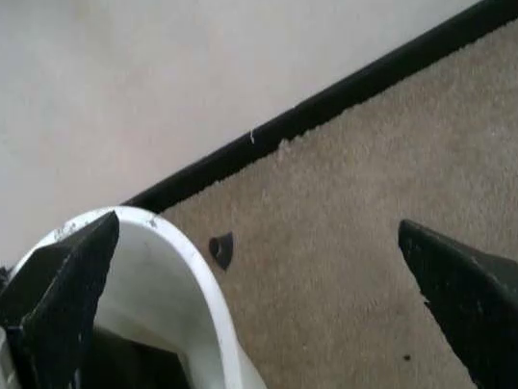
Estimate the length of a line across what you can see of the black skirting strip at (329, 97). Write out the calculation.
Real span ≈ 4.4 cm
Edges: (325, 89), (339, 113)
Apparent span = √((339 - 325)² + (113 - 89)²) = 28 px
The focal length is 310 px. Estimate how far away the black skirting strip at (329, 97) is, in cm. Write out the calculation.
Depth = focal length × real span / apparent span = 310 × 4.4 / 28 = 48.7 cm
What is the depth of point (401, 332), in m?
0.387
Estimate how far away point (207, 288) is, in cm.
19.5
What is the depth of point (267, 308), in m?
0.459
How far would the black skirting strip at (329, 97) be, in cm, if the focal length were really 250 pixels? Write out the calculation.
Depth = focal length × real span / apparent span = 250 × 4.4 / 28 = 39.3 cm
